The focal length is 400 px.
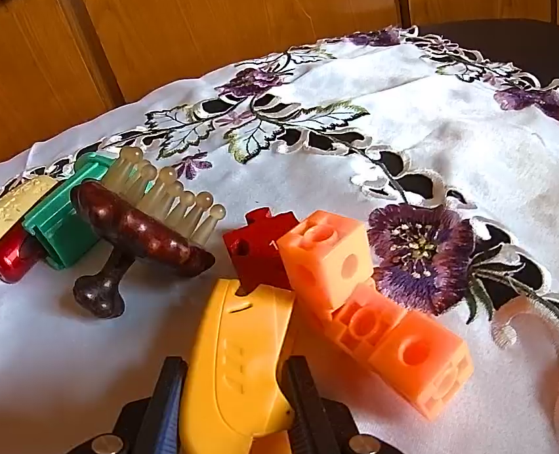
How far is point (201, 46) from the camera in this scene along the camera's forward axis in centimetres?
42.0

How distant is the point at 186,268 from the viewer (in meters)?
0.146

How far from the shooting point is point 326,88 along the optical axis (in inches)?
11.63

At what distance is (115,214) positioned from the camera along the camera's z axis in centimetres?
12.9

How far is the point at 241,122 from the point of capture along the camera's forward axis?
0.276 metres

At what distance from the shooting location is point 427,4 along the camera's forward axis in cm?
47.8

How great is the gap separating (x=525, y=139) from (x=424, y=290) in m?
0.141

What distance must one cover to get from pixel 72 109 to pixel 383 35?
0.351m

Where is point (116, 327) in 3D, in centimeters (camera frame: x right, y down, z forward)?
(-6.8, 4.1, 15.5)

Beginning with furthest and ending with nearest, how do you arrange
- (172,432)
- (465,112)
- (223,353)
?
(465,112) → (223,353) → (172,432)

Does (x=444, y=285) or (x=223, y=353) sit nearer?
(x=223, y=353)

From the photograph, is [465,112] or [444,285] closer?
[444,285]

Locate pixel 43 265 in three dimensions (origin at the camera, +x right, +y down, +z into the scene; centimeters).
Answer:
(-13.0, 1.9, 19.6)

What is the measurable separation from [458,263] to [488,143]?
103mm

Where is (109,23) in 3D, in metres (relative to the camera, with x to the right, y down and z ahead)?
(-0.174, -0.224, 0.367)

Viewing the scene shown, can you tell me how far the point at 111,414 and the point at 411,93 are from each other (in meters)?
0.268

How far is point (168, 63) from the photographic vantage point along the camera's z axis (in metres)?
0.417

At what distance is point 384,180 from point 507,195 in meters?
0.063

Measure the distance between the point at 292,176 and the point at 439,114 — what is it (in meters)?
0.112

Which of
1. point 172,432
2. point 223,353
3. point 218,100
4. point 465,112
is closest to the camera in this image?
point 172,432

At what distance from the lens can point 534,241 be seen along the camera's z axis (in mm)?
149

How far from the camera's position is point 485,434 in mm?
96
